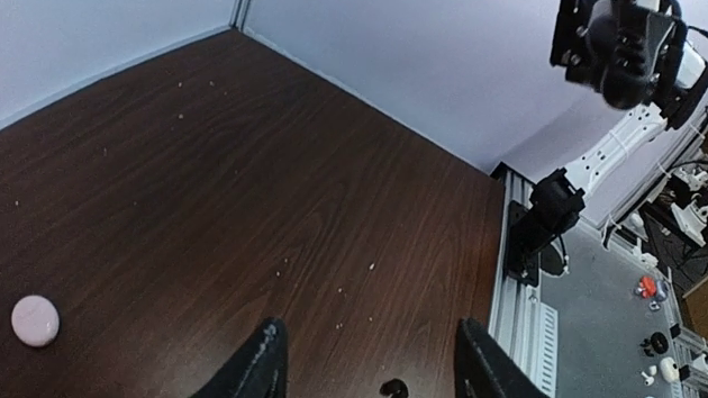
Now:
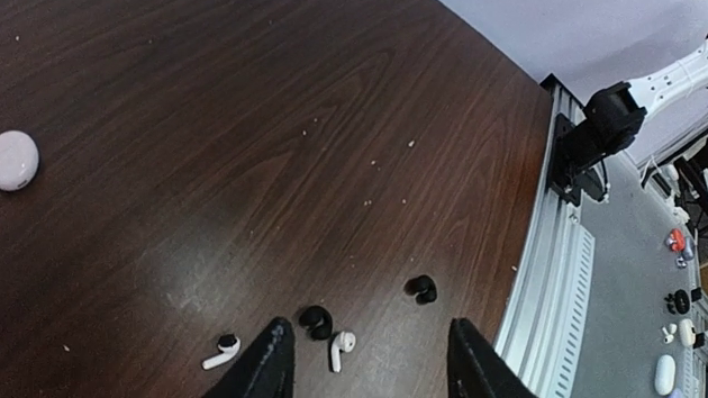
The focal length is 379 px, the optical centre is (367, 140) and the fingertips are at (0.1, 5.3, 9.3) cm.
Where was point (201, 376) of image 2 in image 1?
out of view
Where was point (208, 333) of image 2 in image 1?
out of view
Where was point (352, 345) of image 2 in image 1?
out of view
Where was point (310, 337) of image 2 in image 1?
out of view
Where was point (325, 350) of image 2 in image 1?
out of view
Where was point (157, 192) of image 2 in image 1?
[164, 340]
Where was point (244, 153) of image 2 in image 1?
[229, 299]
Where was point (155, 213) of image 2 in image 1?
[165, 357]
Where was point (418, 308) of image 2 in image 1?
out of view
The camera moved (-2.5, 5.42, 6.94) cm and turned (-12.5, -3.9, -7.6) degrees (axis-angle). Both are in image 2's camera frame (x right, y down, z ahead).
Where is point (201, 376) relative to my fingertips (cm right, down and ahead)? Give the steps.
Match in image 1: out of view, so can't triangulate
Depth by eye ≈ 20.8 cm
Right of the camera ≈ -11.3 cm
Down from the camera ≈ 16.1 cm
From the fingertips = (right, down, depth) − fingertips = (-11.3, 16.1, 20.8) − (0.1, 5.3, 9.3) = (-11.4, 10.8, 11.5) cm
Between the fingers? no
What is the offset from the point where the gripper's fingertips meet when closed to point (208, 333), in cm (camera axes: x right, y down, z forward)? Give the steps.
Match in image 1: out of view, so can't triangulate
Depth by eye ≈ 22.8 cm
Right of the camera ≈ -11.2 cm
Down from the camera ≈ 13.6 cm
From the fingertips = (right, down, depth) − fingertips = (-11.2, 13.6, 22.8) − (0.1, 5.3, 9.3) = (-11.3, 8.3, 13.5) cm
Between the fingers? no
